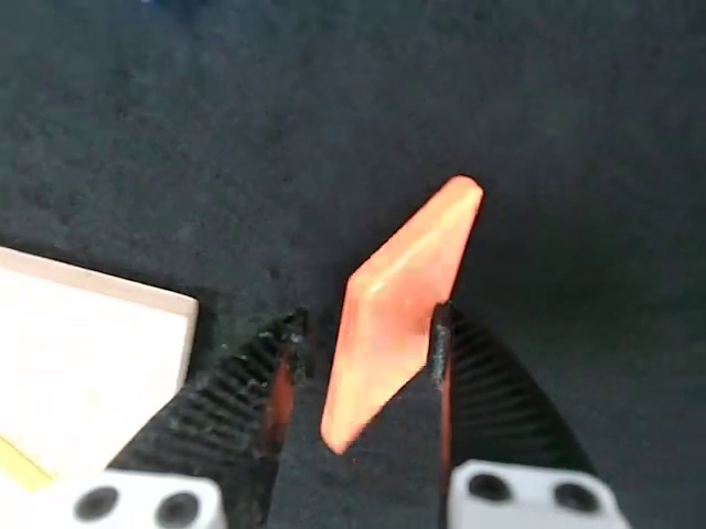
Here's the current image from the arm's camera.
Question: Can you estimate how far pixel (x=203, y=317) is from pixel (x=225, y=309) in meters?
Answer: 0.007 meters

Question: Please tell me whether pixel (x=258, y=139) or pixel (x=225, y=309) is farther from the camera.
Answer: pixel (x=225, y=309)

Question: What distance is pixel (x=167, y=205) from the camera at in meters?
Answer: 0.120 meters

